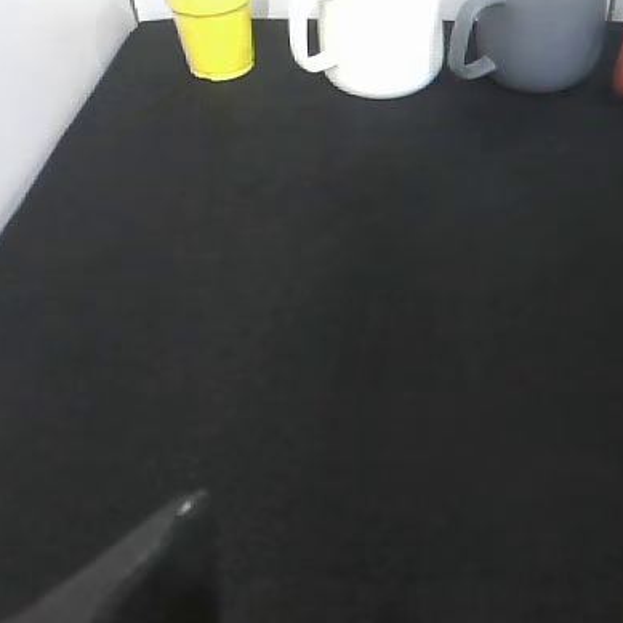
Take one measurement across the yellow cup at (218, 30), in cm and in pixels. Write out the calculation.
True size ≈ 4.8 cm
Opposite edges: (180, 32), (251, 29)
Size in pixels = √((251 - 180)² + (32 - 29)²) = 71 px
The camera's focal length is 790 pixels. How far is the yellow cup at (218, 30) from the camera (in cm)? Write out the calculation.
Depth = focal length × true size / size in pixels = 790 × 4.8 / 71 = 53.4 cm
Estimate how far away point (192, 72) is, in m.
0.57
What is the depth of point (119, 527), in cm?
31.9
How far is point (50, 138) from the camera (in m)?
0.53
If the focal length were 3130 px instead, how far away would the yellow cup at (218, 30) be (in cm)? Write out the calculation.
Depth = focal length × true size / size in pixels = 3130 × 4.8 / 71 = 211.6 cm
